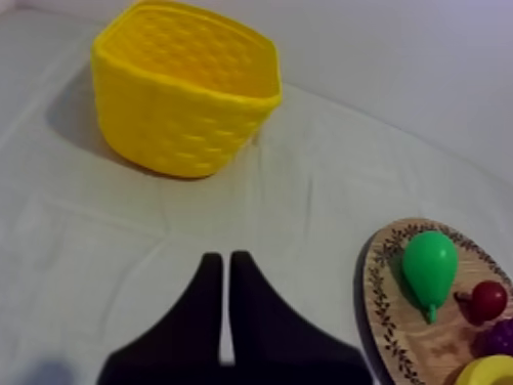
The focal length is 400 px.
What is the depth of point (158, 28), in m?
0.495
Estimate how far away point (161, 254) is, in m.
0.353
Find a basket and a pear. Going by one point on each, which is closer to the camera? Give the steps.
Basket: at (183, 91), depth ≈ 33.7 cm
Pear: at (430, 268), depth ≈ 37.8 cm
Depths: 33.7 < 37.8
Closer to the camera: basket
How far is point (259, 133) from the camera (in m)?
0.548
